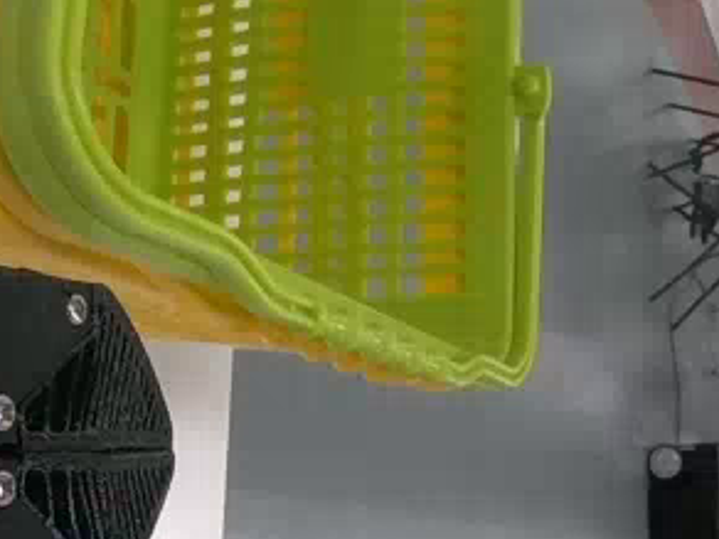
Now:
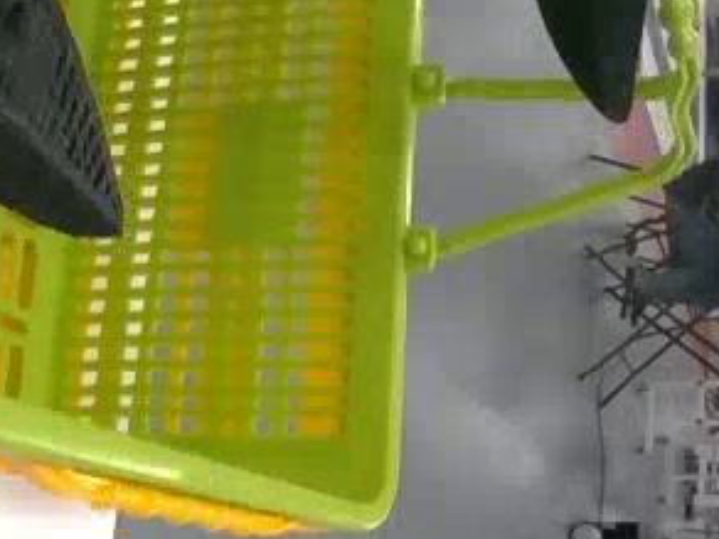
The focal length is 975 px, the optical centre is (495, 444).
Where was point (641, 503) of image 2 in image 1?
[717, 428]
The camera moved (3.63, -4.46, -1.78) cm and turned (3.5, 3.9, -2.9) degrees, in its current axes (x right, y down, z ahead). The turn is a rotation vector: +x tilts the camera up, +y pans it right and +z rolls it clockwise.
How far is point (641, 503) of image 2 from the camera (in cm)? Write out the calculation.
Match in image 1: (717, 428)
Lens distortion: small
Without the rotation = (717, 428) rotated by (-3.5, -3.9, 2.9) degrees = (647, 497)
Shift in x = 647 - 641 = 6 px, too small to triangulate
Depth by eye ≈ 606.2 cm
